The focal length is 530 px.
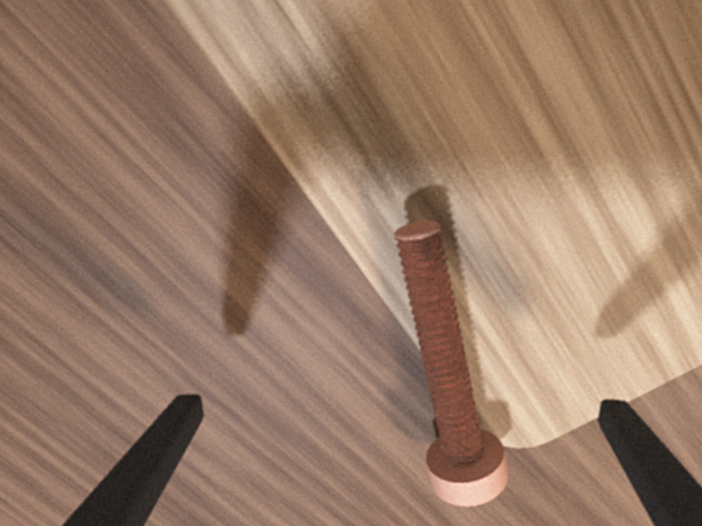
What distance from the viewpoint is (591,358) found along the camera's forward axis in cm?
15.2

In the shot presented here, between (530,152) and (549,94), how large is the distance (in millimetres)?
15

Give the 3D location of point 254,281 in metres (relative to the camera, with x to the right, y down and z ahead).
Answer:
(-0.027, 0.005, 0.153)

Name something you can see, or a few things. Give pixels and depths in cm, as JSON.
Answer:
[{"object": "bolt", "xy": [443, 357], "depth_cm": 13.7}]

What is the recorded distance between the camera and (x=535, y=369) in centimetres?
15.5

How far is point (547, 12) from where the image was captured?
4.80 inches

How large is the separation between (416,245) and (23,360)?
0.126 metres

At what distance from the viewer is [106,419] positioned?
0.173 m

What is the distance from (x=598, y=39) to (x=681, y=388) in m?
0.105

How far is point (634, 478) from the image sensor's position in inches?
4.32

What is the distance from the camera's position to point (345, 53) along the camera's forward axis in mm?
129

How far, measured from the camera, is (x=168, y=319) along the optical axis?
0.159m

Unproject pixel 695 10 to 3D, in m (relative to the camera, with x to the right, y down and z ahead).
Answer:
(0.081, -0.059, 0.119)

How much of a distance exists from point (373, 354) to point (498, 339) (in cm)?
3.7

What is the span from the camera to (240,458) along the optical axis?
0.573ft
